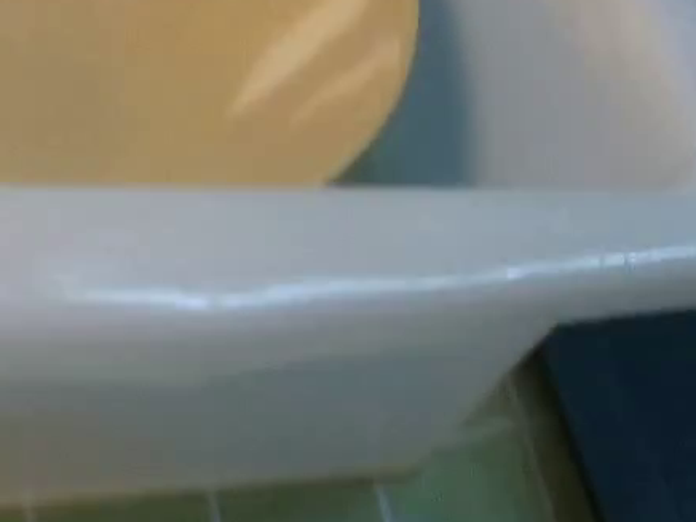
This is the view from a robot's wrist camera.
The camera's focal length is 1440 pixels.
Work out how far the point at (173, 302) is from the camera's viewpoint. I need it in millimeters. 268 millimeters
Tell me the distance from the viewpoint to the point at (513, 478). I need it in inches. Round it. 17 inches
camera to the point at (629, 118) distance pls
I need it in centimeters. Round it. 34 centimeters
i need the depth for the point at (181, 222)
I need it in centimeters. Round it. 27 centimeters
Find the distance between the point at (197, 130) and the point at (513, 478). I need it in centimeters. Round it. 15 centimeters
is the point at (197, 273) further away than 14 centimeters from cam yes
